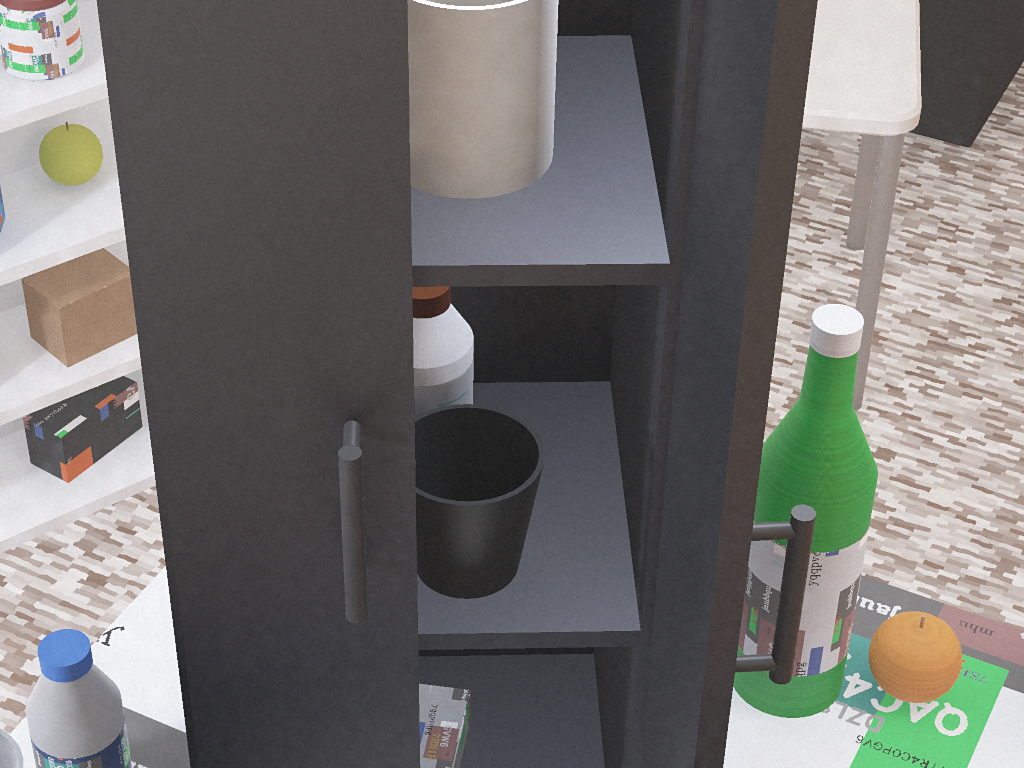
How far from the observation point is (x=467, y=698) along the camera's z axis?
1.307 m

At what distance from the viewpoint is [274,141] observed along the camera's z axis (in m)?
0.857

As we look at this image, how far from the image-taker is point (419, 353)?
1.101 meters

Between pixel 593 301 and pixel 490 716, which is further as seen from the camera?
pixel 490 716

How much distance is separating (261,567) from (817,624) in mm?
433

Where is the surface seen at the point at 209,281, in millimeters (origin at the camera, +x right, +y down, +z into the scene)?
(-133, -45, 901)

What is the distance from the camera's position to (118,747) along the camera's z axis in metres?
1.212

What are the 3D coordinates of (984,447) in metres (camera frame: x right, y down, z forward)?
(0.623, 0.084, 2.697)

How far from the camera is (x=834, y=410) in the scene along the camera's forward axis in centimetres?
121.7

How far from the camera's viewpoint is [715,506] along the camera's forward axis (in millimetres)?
869

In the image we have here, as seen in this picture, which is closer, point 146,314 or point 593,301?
point 146,314

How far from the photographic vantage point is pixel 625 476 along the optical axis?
1.142 m

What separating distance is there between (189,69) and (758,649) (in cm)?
64.6

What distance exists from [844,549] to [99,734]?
18.19 inches

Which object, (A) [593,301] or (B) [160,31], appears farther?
(A) [593,301]

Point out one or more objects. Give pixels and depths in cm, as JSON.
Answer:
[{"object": "bottle", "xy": [841, 495], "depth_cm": 123.5}, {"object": "cup", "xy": [473, 470], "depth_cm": 110.7}]

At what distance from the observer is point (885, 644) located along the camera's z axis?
1.342 m

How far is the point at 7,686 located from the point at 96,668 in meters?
1.204
